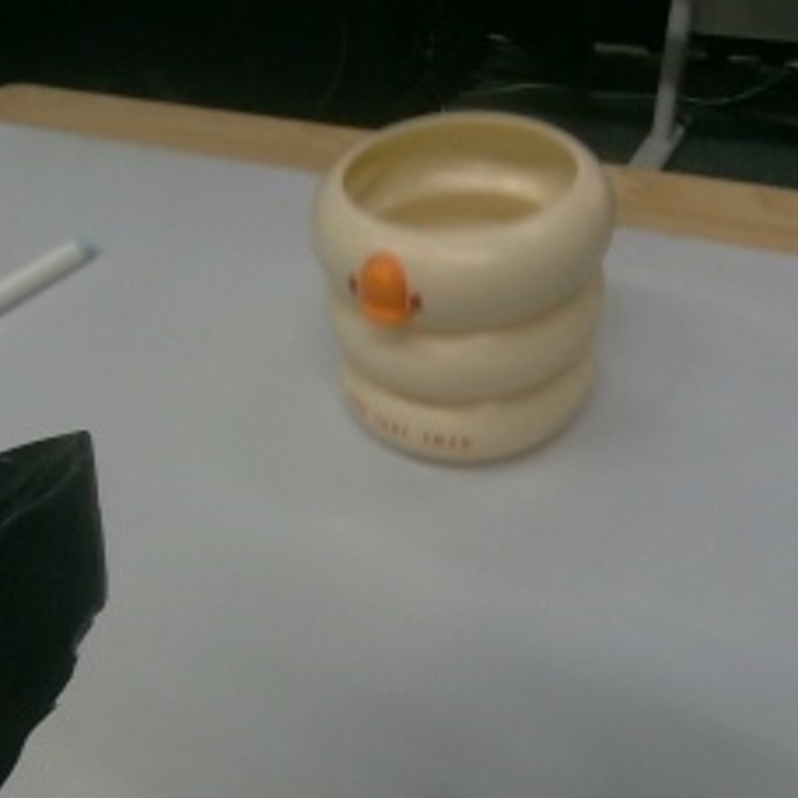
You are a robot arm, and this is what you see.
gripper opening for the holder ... 9.0 centimetres
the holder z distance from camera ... 22.7 centimetres
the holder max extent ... 12.9 centimetres
